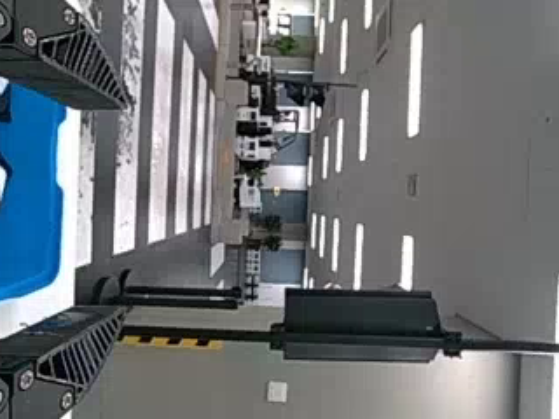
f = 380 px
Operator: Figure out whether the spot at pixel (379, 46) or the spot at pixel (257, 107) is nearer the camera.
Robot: Going with the spot at pixel (379, 46).
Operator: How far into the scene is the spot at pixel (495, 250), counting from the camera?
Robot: Looks like 2.66m.
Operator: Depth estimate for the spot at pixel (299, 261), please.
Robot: 9.87m.
